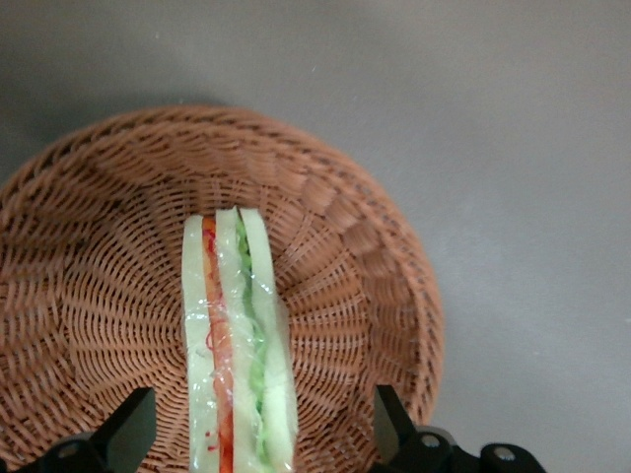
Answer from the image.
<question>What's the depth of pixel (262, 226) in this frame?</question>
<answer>23.2 cm</answer>
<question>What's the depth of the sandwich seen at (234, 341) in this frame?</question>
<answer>19.0 cm</answer>
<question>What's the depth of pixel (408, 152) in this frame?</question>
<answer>26.6 cm</answer>
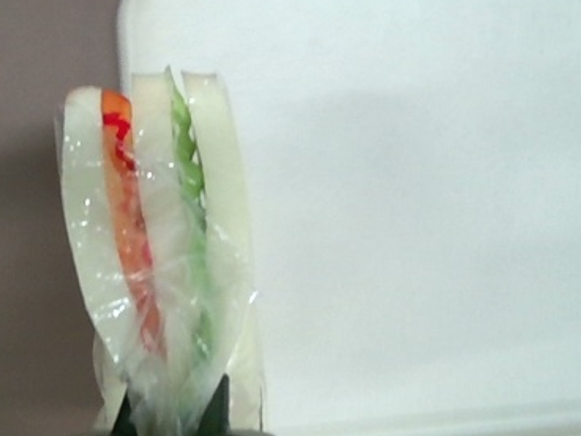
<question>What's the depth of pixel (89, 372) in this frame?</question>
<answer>31.4 cm</answer>
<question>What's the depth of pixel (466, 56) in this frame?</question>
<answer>31.0 cm</answer>
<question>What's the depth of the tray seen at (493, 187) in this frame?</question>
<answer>32.5 cm</answer>
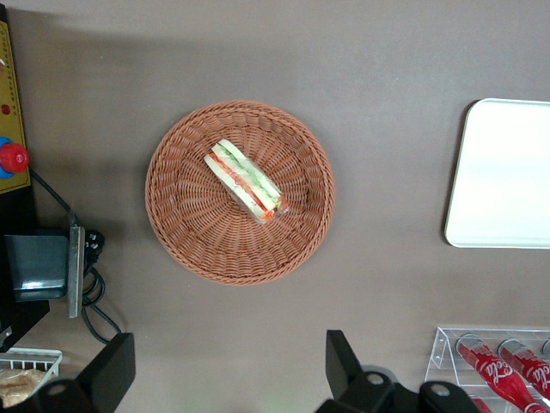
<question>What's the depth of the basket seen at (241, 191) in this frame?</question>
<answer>47.1 cm</answer>
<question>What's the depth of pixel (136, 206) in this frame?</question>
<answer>56.3 cm</answer>
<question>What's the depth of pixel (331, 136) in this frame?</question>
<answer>55.9 cm</answer>
